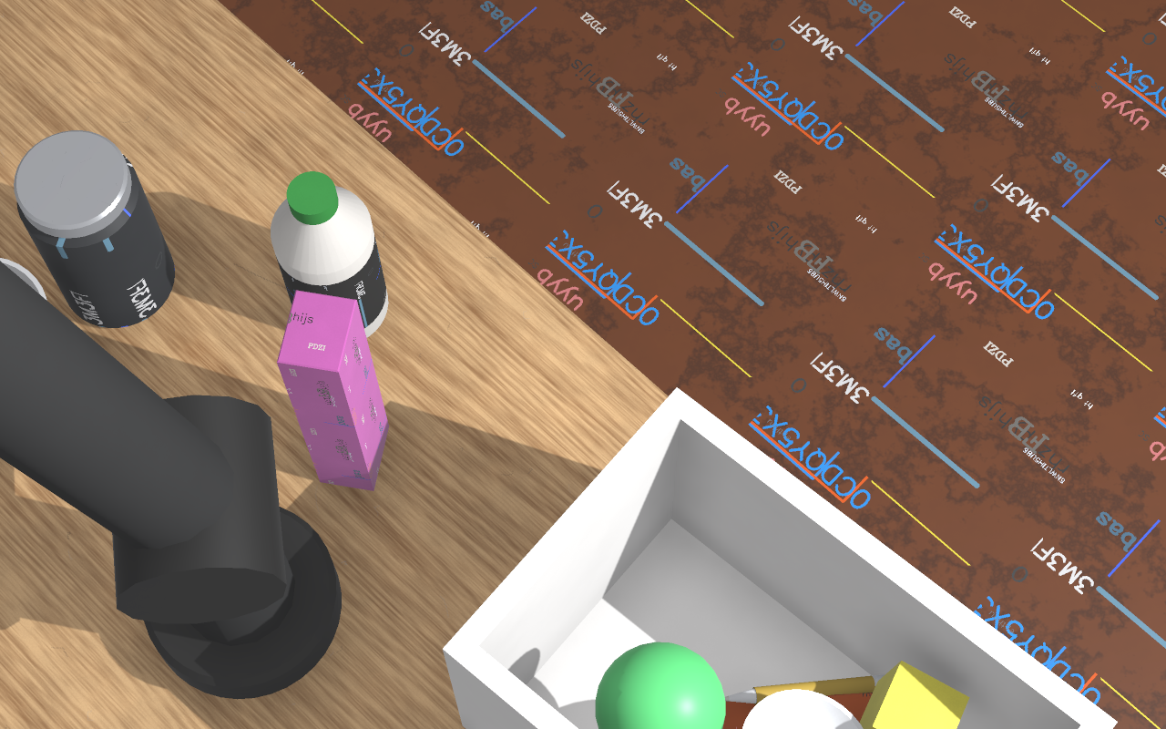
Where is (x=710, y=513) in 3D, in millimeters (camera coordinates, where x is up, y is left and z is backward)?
(-91, -77, -1230)

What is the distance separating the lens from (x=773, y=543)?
46.84 inches

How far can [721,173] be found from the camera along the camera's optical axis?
2.247 metres

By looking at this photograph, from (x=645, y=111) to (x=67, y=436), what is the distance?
1.428 metres

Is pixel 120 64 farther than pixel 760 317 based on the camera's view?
No

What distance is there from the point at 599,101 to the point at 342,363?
119.6 centimetres

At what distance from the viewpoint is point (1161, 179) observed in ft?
7.344

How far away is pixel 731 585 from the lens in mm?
1274

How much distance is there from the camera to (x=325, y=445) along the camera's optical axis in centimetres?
124.2

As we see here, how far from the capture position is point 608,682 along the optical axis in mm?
1116

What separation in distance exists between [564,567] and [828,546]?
0.148m

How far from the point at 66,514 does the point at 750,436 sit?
0.963 metres

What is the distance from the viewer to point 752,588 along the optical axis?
4.176 feet

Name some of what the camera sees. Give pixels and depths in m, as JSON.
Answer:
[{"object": "box", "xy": [334, 389], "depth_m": 1.155}, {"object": "jar", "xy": [94, 228], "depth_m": 1.232}]

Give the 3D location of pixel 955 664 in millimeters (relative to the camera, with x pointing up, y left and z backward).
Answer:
(-168, -208, -1131)

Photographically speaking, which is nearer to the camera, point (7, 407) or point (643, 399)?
point (7, 407)

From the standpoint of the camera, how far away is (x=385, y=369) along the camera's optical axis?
134.0 cm

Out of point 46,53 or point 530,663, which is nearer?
point 530,663
